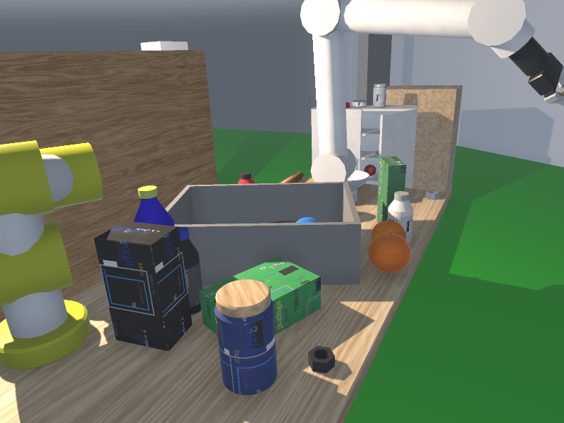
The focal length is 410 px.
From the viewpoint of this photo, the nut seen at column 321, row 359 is 0.550 meters away.
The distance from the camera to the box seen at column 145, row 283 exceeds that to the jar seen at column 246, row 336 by 0.090 meters.
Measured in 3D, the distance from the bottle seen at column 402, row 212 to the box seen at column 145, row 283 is 0.552 meters.
